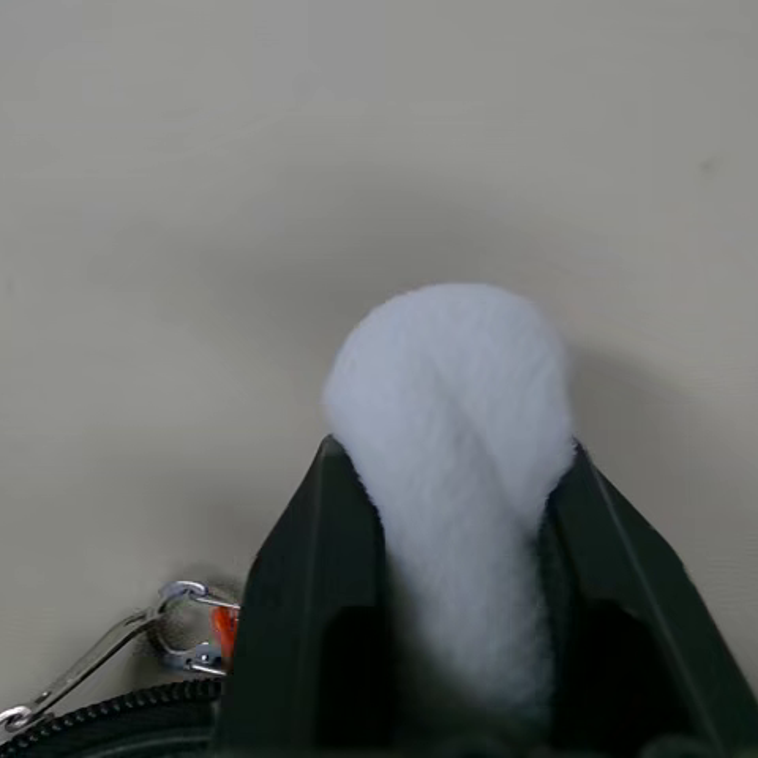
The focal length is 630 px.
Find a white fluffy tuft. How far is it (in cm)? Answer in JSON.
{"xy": [449, 381], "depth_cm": 7.0}
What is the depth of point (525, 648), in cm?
6.1
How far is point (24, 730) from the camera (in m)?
0.100
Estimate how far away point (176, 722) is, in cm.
9.3
